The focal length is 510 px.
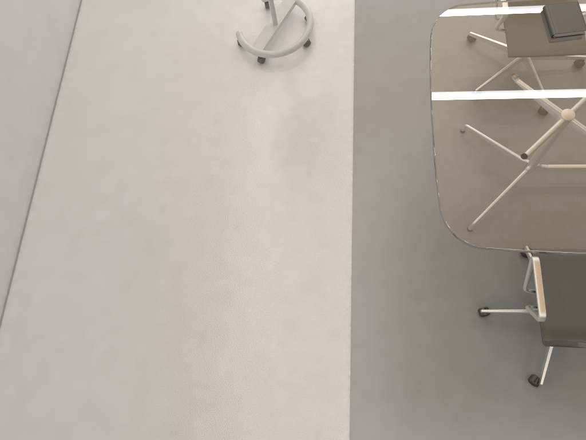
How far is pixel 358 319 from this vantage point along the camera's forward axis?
111 inches

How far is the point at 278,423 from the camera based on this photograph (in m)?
2.69

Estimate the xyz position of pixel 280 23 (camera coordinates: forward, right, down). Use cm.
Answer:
(349, -9, -135)

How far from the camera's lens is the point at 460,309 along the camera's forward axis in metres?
2.78

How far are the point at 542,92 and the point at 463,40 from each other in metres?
0.46

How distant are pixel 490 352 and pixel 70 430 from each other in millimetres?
2314

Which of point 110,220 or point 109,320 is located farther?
point 110,220

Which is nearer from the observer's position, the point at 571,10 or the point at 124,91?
the point at 571,10

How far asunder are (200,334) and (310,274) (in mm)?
717

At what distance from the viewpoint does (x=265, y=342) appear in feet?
9.32

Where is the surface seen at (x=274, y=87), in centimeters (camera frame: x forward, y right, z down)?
(343, -13, -89)

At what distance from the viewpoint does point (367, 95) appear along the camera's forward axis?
3.33 metres

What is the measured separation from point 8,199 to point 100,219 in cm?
55

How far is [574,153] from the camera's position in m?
2.26

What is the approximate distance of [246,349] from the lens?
9.31 feet

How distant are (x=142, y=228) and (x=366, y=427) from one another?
69.2 inches

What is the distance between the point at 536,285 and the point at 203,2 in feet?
9.90

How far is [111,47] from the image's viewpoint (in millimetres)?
3719

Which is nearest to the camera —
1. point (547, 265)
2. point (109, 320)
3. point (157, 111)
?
point (547, 265)

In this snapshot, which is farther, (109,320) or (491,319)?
(109,320)

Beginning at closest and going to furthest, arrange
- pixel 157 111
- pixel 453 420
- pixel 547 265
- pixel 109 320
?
pixel 547 265, pixel 453 420, pixel 109 320, pixel 157 111

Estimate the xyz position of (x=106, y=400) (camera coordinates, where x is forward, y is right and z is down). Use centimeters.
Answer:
(283, -104, 101)

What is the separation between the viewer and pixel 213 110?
11.2 feet
